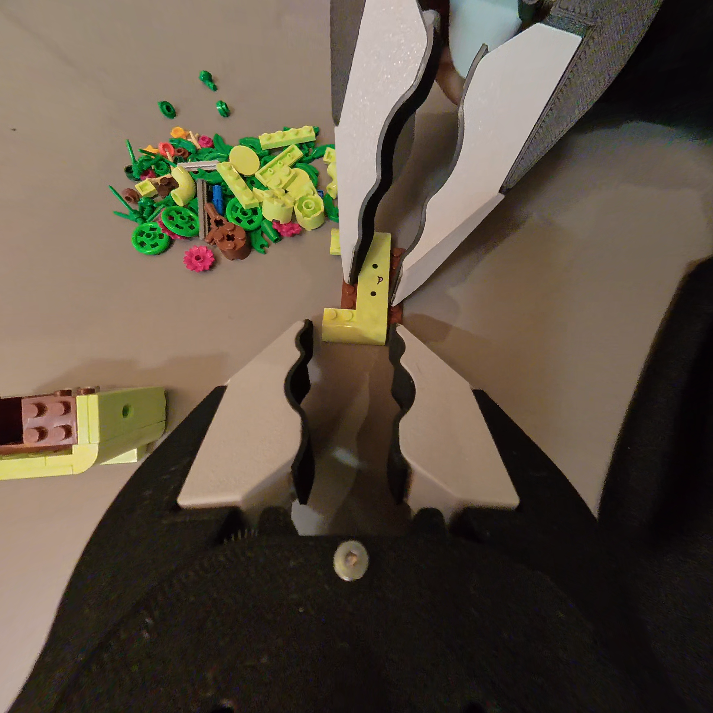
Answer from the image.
The spot at (x=552, y=69) has a depth from the camera of 88 millimeters.
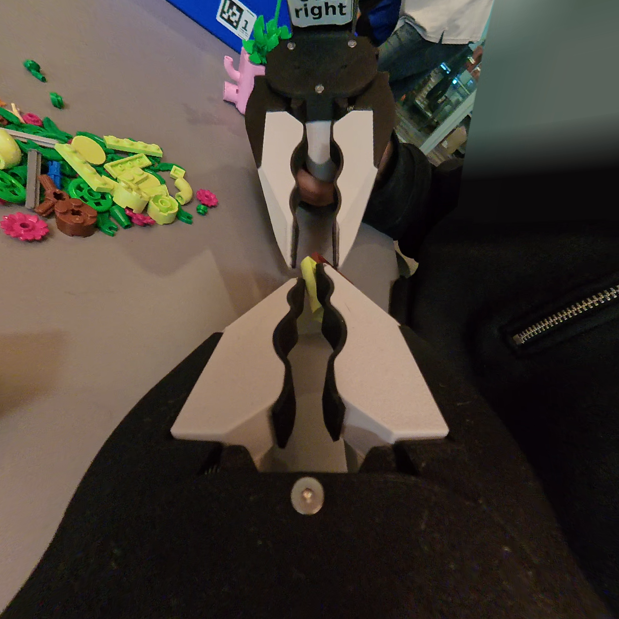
The spot at (x=359, y=14) has a depth from the camera of 1759 millimeters.
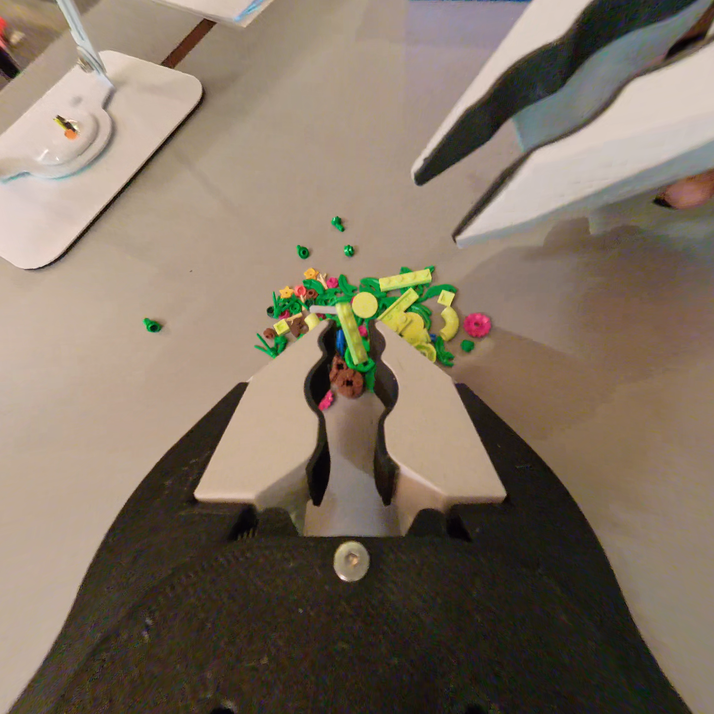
The spot at (x=672, y=631) has a depth from the camera of 130 millimeters.
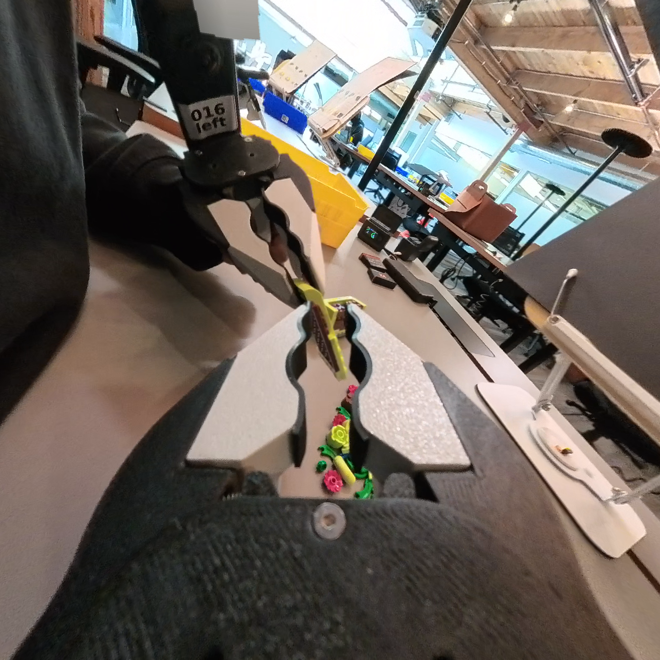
The spot at (x=346, y=464) has a depth from the camera of 220 millimeters.
